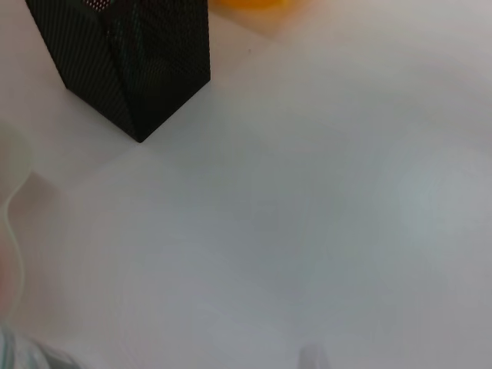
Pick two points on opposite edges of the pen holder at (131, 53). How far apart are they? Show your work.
True size: about 9.6 cm
Edge pixels: (58, 71), (210, 71)
Size in the image = 210 - 58 = 152 px
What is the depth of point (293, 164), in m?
0.30
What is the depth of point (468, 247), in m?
0.27
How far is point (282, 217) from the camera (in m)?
0.28
